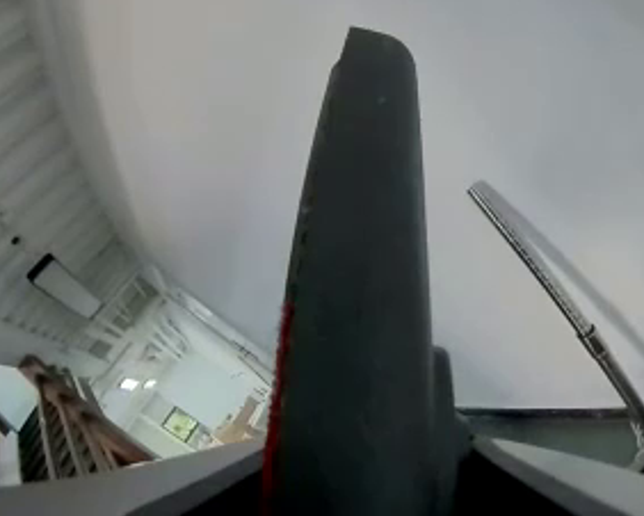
**I'm wondering how far the spot at 462,170 is from the spot at 480,339. [cm] Reply in plain English.**
The distance separating the spot at 480,339 and the spot at 462,170 is roughly 58.1 cm.

**i need the depth for the black floor nozzle seen at 361,357
[cm] Reply in plain English.**
Relative to the camera, the black floor nozzle seen at 361,357 sits at a depth of 9.0 cm.

**Would the spot at 71,332 be more than 680 cm from the camera in this shot?**
no

